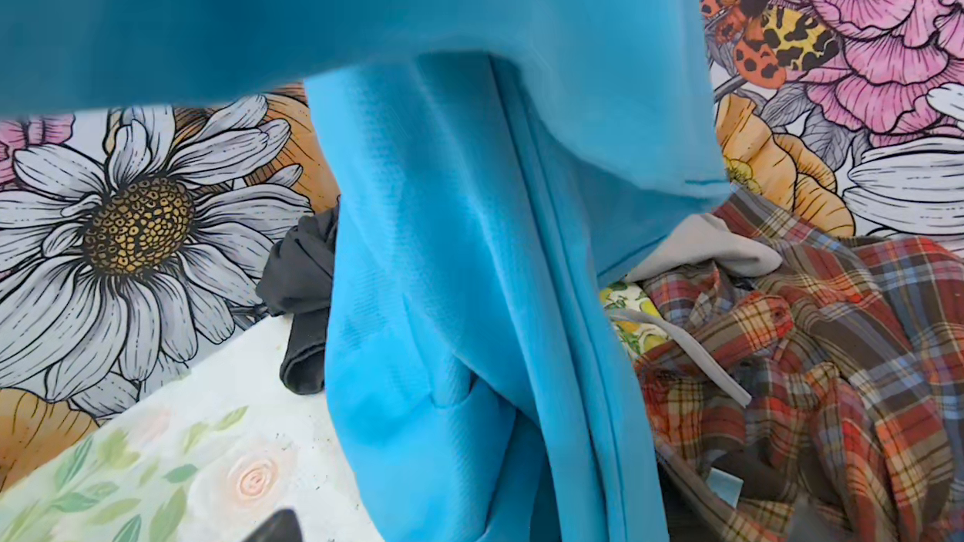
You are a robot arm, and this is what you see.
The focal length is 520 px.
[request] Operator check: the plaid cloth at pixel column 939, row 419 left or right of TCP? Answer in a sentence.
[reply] Aligning the TCP with the plaid cloth at pixel column 939, row 419 requires a shift to the right.
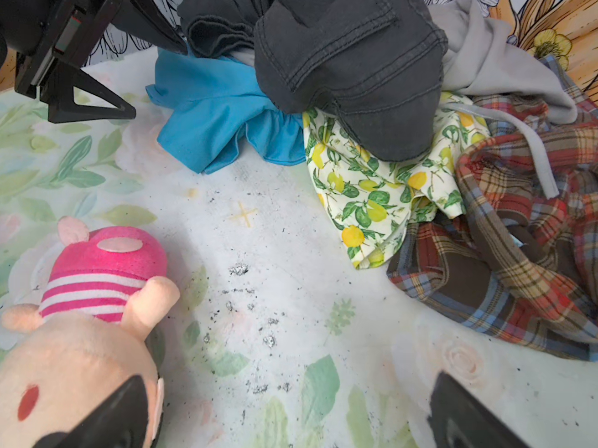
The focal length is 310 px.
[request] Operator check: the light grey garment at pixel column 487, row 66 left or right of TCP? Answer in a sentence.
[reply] Aligning the TCP with the light grey garment at pixel column 487, row 66 requires a shift to the right.
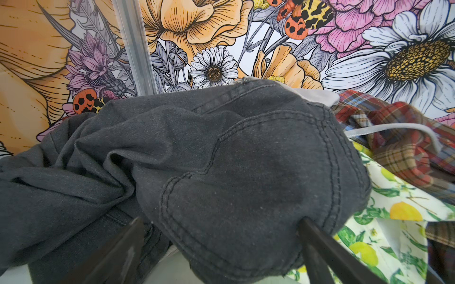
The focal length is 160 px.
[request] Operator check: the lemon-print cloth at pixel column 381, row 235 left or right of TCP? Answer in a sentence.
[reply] Aligning the TCP with the lemon-print cloth at pixel column 381, row 235 requires a shift to the right.
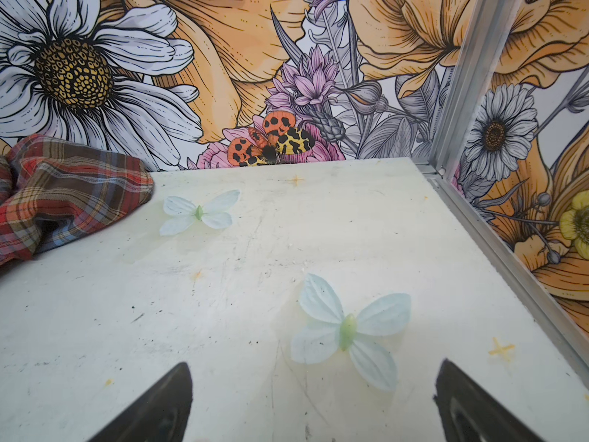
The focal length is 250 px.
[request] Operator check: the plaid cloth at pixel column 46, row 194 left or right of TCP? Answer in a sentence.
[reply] Aligning the TCP with the plaid cloth at pixel column 46, row 194 requires a shift to the left.
